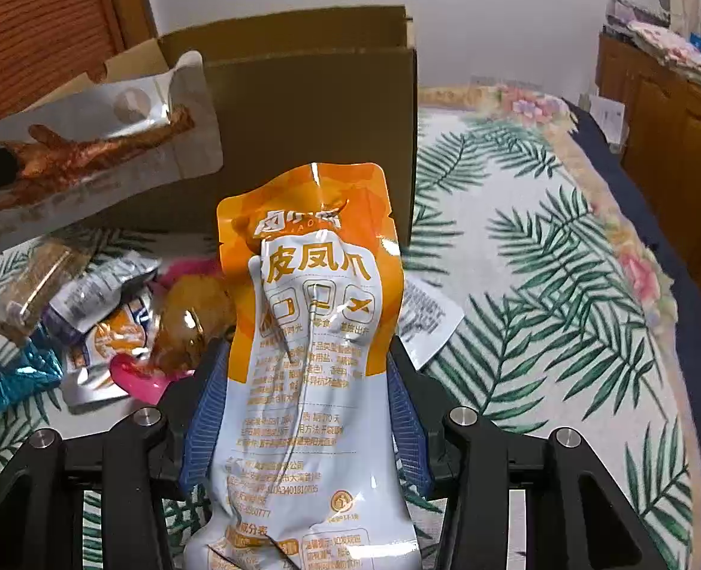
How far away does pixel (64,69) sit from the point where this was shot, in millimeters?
Roughly 661 millimeters
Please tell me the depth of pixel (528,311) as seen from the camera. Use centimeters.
Roughly 19.4 centimeters
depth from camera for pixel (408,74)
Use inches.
Roughly 5.9 inches
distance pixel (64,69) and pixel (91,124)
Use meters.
Roughly 1.005 meters
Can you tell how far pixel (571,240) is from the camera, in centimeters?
Roughly 23.0 centimeters
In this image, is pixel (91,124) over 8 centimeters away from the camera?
Yes
